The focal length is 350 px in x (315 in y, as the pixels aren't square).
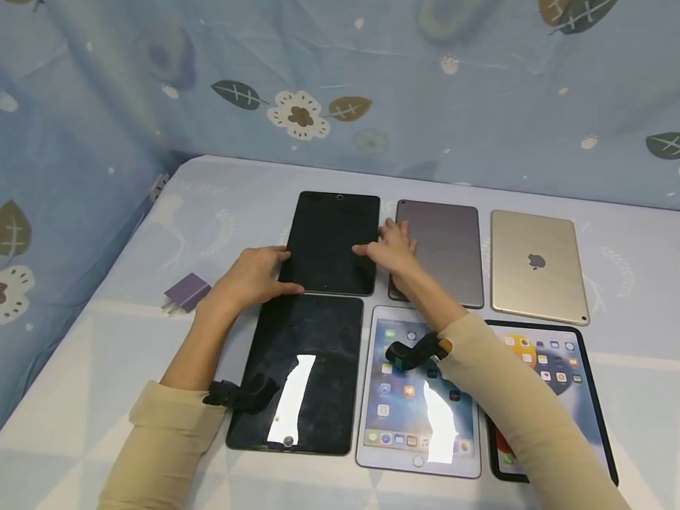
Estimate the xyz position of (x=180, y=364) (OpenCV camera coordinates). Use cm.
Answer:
(-15.7, 12.1, 36.0)

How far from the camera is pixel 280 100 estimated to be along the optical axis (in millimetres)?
526

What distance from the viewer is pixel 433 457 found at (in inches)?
14.38

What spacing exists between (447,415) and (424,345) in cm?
9.4

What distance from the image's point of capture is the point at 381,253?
16.69 inches

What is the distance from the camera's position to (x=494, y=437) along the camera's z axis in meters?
0.373

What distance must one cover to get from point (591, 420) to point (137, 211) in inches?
28.06

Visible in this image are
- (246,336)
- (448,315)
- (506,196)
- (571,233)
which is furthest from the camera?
(506,196)

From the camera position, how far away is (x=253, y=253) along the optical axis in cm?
43.3

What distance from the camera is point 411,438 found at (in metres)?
0.378

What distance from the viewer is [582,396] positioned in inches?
15.39

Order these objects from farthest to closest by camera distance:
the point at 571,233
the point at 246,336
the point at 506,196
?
the point at 506,196 > the point at 571,233 > the point at 246,336

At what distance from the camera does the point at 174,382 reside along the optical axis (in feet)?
1.150

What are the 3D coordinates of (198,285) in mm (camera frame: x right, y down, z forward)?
(-184, 44, 476)

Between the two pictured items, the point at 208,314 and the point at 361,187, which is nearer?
the point at 208,314

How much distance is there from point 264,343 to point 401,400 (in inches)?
7.59

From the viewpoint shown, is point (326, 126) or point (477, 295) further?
point (326, 126)

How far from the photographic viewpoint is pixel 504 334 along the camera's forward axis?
441 millimetres

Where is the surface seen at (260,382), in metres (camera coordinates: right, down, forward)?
(-0.087, 0.157, 0.394)

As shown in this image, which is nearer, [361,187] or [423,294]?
[423,294]

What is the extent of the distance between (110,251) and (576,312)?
0.679 meters

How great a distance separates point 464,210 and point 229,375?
437mm

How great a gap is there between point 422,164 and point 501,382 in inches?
15.88
